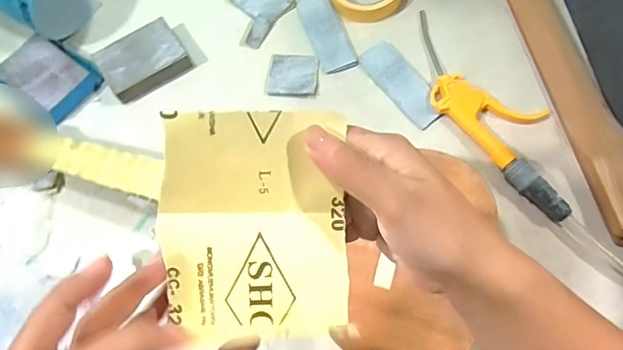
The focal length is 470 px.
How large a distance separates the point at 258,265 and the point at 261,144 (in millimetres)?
60

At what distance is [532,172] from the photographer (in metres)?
0.488

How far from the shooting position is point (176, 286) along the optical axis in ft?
0.747

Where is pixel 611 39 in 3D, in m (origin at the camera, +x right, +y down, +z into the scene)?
(0.331, -0.149, 0.514)

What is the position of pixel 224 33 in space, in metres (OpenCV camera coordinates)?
(-0.110, -0.180, 0.589)

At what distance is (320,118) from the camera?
0.225m

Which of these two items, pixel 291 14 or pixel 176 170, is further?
pixel 291 14

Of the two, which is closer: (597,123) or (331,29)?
(597,123)

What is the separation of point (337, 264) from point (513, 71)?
42.4cm

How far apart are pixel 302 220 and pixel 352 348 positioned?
0.680ft

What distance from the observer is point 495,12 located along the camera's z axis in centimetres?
57.7

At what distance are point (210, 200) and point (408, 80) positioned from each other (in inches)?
15.30

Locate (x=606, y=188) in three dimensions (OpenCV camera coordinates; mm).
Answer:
(301, 14, 475)

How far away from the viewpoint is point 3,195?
51.8cm

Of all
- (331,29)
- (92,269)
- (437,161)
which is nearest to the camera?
(92,269)

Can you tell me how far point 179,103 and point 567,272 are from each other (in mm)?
470

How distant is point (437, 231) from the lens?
20.8cm

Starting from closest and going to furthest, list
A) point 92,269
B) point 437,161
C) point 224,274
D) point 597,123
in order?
point 92,269
point 224,274
point 437,161
point 597,123

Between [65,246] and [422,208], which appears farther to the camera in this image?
[65,246]

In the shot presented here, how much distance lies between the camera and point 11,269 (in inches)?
19.67

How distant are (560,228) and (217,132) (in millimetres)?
412

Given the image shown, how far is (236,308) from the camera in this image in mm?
232

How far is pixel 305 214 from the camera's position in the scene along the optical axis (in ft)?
0.773
